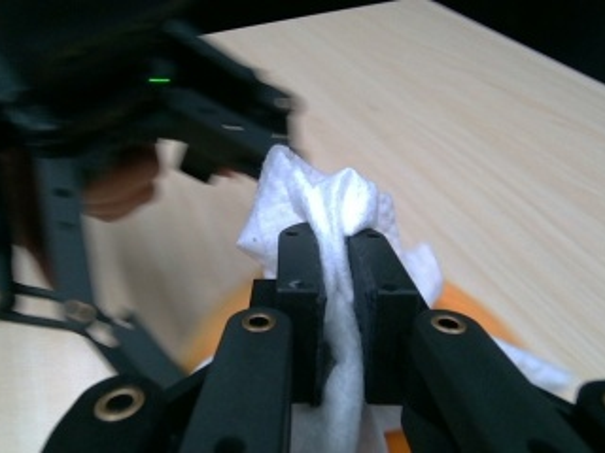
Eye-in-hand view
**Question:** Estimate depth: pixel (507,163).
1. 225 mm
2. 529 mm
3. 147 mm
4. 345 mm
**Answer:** 4

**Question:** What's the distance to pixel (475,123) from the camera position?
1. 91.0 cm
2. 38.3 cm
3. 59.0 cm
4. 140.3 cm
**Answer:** 2

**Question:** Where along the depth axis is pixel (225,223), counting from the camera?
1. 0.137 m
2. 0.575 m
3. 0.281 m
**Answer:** 3

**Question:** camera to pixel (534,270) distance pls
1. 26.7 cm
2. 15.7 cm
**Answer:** 1

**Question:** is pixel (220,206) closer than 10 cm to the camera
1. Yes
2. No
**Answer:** 2

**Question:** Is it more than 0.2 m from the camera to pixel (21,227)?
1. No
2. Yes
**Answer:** 1

